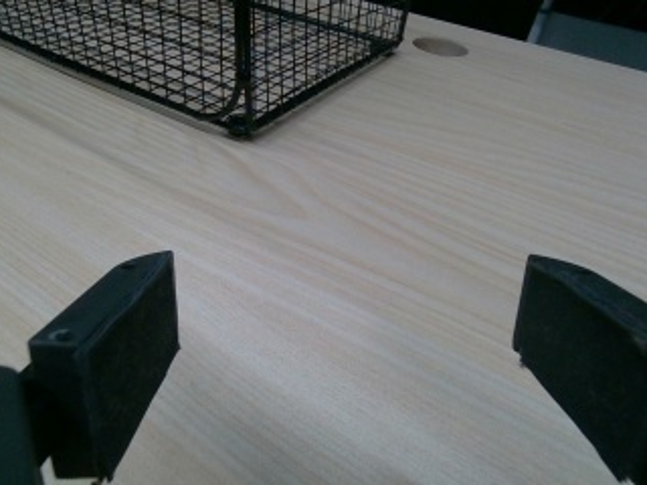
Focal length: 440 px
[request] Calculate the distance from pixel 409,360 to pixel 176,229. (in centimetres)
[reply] 10.6 centimetres
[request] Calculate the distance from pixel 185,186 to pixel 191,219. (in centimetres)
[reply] 2.4 centimetres
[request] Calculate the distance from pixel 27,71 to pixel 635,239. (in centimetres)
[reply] 36.3 centimetres
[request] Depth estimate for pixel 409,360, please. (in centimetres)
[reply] 14.6 centimetres
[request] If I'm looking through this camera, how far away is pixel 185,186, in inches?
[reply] 8.0 inches
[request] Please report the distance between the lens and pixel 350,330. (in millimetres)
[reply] 153 millimetres
